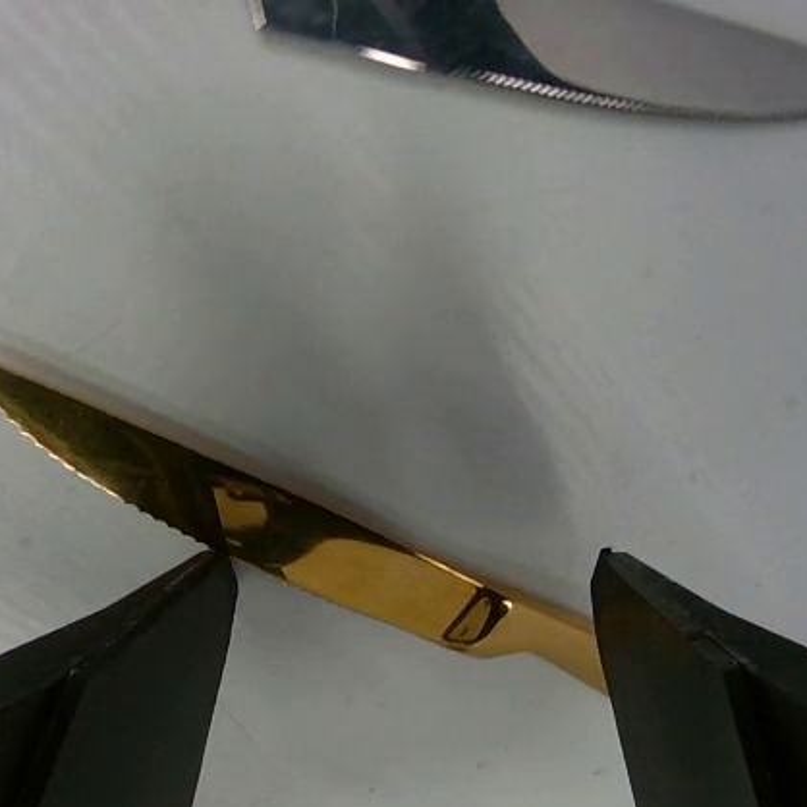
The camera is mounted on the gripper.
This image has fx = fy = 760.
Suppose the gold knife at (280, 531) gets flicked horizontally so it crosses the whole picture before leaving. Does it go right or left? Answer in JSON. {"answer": "right"}
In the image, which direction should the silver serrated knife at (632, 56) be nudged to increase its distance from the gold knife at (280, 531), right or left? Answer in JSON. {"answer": "right"}
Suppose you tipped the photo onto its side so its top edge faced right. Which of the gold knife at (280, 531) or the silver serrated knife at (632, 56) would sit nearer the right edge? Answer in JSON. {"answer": "the silver serrated knife"}
